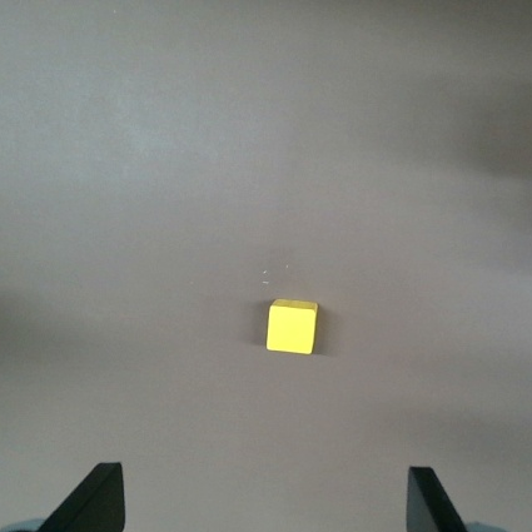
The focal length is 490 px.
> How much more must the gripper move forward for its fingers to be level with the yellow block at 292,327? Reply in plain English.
Counting only the direction the gripper points, the yellow block at 292,327 is ahead of the jaw tips by 35.7 centimeters.
